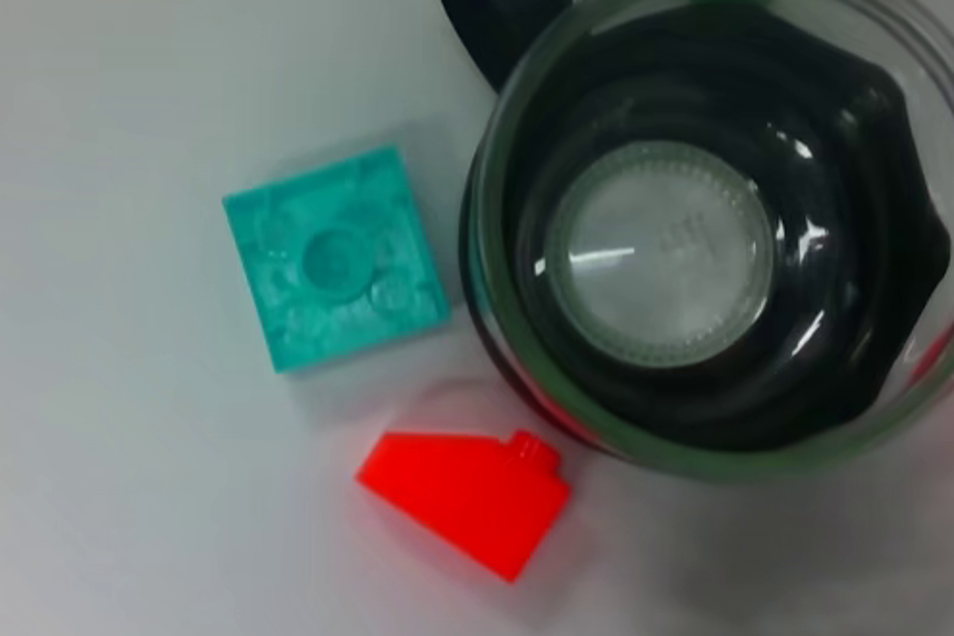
Prompt: What's the z-distance of the teal block at pixel (x=336, y=259) from the camera?
[A] 20.9 centimeters
[B] 14.7 centimeters
Response: A

Prompt: Determine the physical width of the red wedge block at pixel (x=471, y=496).
[A] 0.9 centimeters
[B] 2.0 centimeters
[C] 0.4 centimeters
[D] 4.3 centimeters
Response: B

Prompt: Need depth of the red wedge block at pixel (x=471, y=496) from the camera.
[A] 20.4 centimeters
[B] 14.6 centimeters
Response: A

Prompt: The red wedge block at pixel (x=471, y=496): how long?
[A] 3.0 centimeters
[B] 14.5 centimeters
[C] 8.6 centimeters
[D] 5.1 centimeters
Response: A

